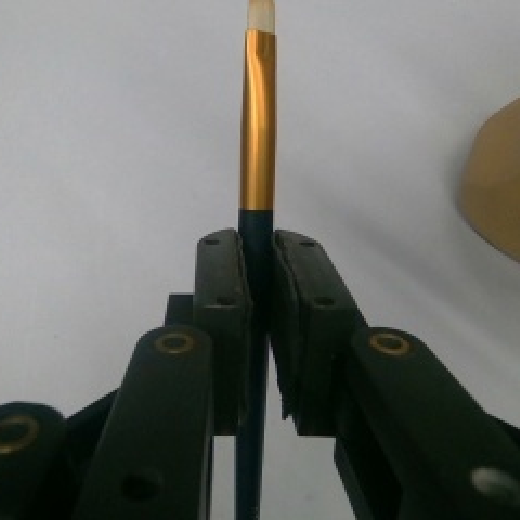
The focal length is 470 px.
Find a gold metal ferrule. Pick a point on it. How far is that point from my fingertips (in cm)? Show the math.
Where the fingertips would meet: pixel (255, 287), depth ≈ 11.2 cm
Gold metal ferrule: pixel (258, 115), depth ≈ 8.1 cm
Ahead = object depth − fingertip depth = 8.1 − 11.2 = -3.1 cm
Right of the fingertips ≈ -0.2 cm
Down from the fingertips ≈ -3.1 cm
Straight-line distance = √(ahead² + right² + down²) = √((-3.1)² + (-0.2)² + (-3.1)²) = 4.4 cm
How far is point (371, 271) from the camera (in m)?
0.192
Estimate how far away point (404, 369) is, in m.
0.065
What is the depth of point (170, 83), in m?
0.224
